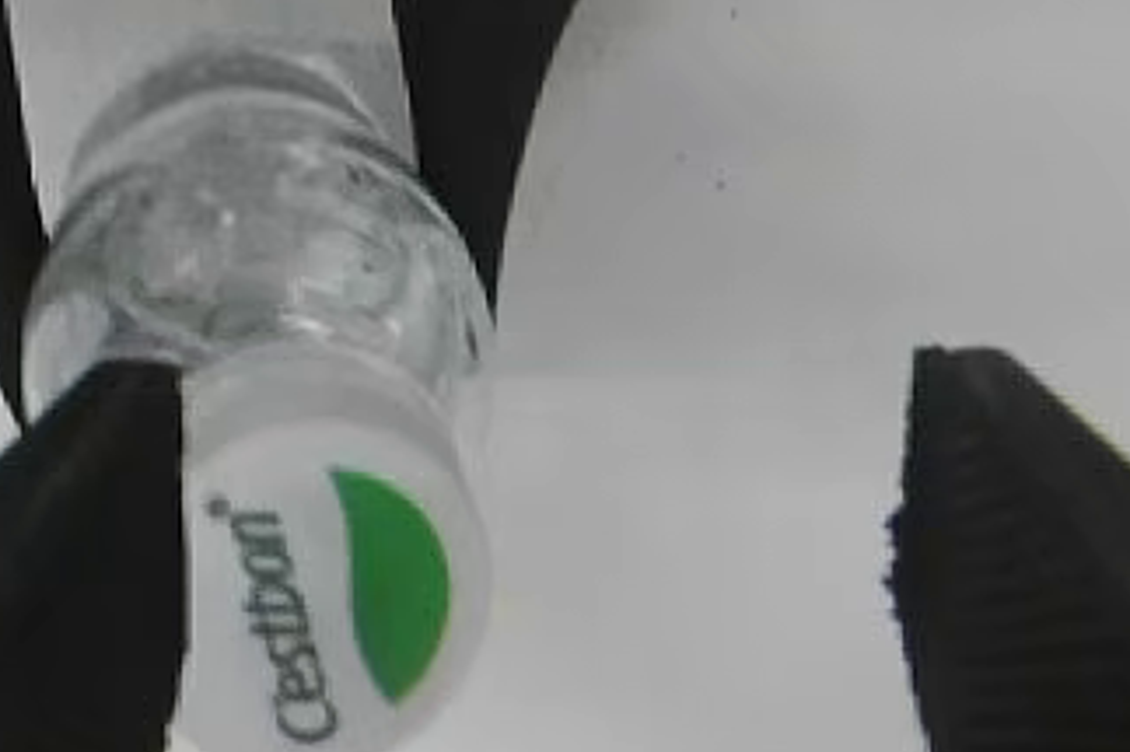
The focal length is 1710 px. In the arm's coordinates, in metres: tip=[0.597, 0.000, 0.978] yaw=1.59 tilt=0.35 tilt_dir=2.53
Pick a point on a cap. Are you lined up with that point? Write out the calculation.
Cap: pixel (341, 610)
Where the gripper would land: (400, 260)
Error right in the image: about -0.012 m
Error up in the image: about -0.018 m
Image right, in the arm's axes = (cos(yaw), sin(yaw)) = (cos(1.59), sin(1.59)) = (-0.019, 1.000)
Image up, in the arm's axes = (-sin(yaw), cos(yaw)) = (-1.000, -0.019)
Move = error right * image right + error up * image up = -0.012 * (-0.019, 1.000) + (-0.018) * (-1.000, -0.019) = (0.018, -0.012) m
Goal = tip + move = (0.597, 0.000) + (0.018, -0.012) = (0.615, -0.012) m
Distance to move = sqrt(0.018^2 + (-0.012)^2) = 0.022 m
Lined up (within 0.02 m)? 0.022 >= 0.02, so no
